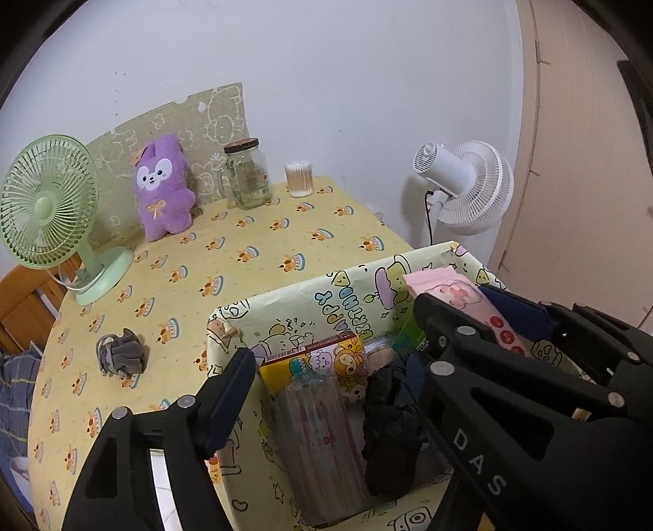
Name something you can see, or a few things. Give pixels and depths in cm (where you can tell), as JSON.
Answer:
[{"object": "white floor fan", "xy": [469, 188], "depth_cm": 55.2}, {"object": "purple plush bunny", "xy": [163, 188], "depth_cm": 39.5}, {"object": "yellow carton", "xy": [318, 364], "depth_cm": 16.5}, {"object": "grey scrunchie", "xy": [121, 353], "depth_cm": 20.0}, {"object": "glass jar", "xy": [247, 174]}, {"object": "cotton-swab tub", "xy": [300, 180], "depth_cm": 49.0}]

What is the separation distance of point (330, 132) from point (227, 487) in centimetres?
67.0

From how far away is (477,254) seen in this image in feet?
3.637

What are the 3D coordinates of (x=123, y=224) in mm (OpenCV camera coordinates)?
(-528, -157, 468)

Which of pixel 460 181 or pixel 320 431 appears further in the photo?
pixel 460 181

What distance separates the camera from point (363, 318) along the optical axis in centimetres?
19.0

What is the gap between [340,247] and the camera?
35.8 centimetres

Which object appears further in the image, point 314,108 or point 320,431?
point 314,108

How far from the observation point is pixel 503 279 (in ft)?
3.550

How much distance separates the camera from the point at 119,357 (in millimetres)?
197

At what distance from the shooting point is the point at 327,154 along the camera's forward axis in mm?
587

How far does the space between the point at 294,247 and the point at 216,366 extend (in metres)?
0.266

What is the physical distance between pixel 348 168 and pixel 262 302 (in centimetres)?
58.8

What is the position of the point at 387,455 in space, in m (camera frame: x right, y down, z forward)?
(0.034, 0.098, 0.119)

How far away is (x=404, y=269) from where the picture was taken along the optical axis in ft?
0.582

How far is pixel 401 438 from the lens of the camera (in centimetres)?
11.7

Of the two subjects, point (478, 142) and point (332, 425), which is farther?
point (478, 142)

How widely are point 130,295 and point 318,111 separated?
0.565 metres
